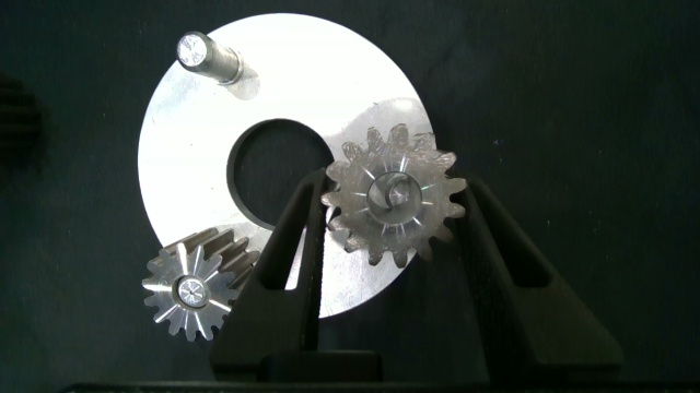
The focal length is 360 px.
please estimate depth for the white disc seen at <317, 66>
A. 7 centimeters
B. 15 centimeters
C. 4 centimeters
Answer: B
what's the real distance the silvery planetary gear seen at <193, 289> to the point at <373, 96>
A. 6 centimeters
B. 11 centimeters
Answer: B
Which is closer to where the photo was taken from, the silvery planetary gear seen at <193, 289> or the point at <56, 318>?
A. the silvery planetary gear seen at <193, 289>
B. the point at <56, 318>
Answer: A
What's the distance between the point at <638, 219> and the white disc seen at <317, 66>?
A. 15 centimeters
B. 72 centimeters
C. 33 centimeters
D. 157 centimeters
Answer: A
How far away from the viewer does the point at <510, 155> sit?
A. 28 centimeters
B. 15 centimeters
Answer: B
